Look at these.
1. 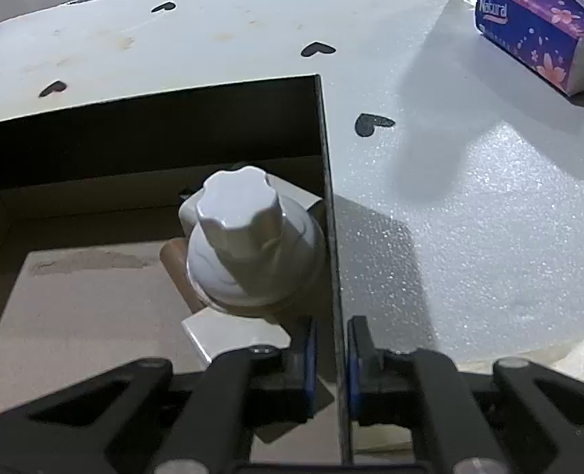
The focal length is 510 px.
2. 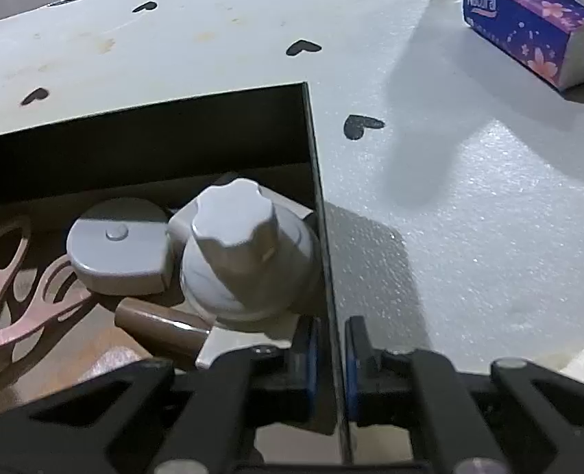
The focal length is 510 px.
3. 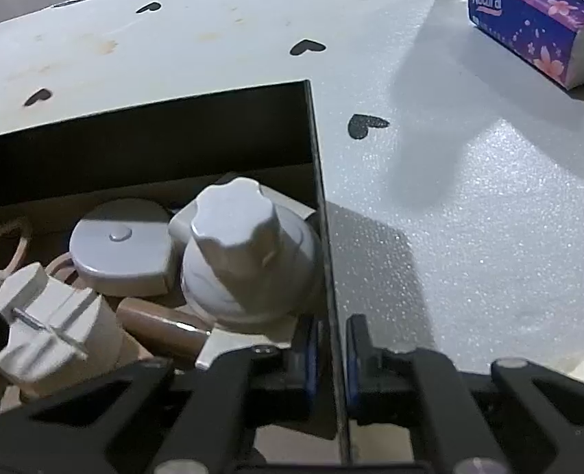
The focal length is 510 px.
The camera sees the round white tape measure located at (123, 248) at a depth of 22.2 centimetres.
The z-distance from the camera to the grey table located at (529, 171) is 24.6 centimetres.
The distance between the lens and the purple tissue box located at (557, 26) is 26.6 centimetres.
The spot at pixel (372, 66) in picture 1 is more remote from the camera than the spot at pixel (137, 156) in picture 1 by 10.7 centimetres.
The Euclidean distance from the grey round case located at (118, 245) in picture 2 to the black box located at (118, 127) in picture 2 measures 5.4 centimetres.
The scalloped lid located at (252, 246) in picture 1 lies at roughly 17.6 centimetres from the camera.
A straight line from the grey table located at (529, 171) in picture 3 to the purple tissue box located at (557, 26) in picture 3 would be 10.6 centimetres long.
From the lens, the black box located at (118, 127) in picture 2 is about 22.0 centimetres away.
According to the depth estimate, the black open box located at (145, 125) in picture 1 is 23.3 centimetres from the camera.
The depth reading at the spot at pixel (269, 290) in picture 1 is 18.6 centimetres.
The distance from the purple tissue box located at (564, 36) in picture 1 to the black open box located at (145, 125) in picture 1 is 25.6 centimetres.
